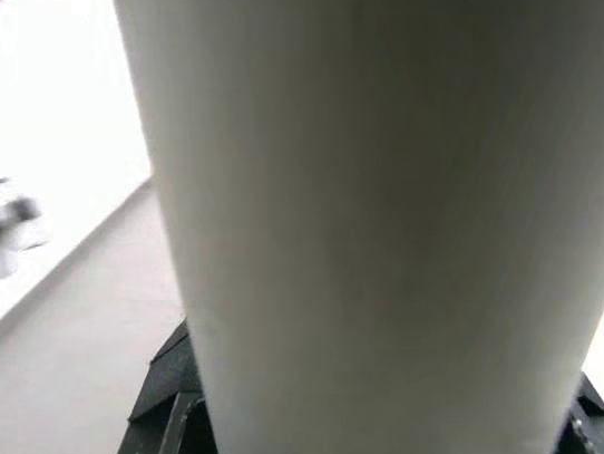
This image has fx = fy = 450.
<question>For this image, is pixel (395, 435) less than 0.1 m away from the camera?</question>
<answer>yes</answer>
<question>Can you tell how far pixel (448, 369) is from the camera? Report lengths in metres. No need to be exact.</question>
<answer>0.05 m</answer>
<question>If I drew a straight line from pixel (448, 369) to pixel (410, 79), how long would it be? Report lengths in metres. No need to be exact.</question>
<answer>0.03 m</answer>
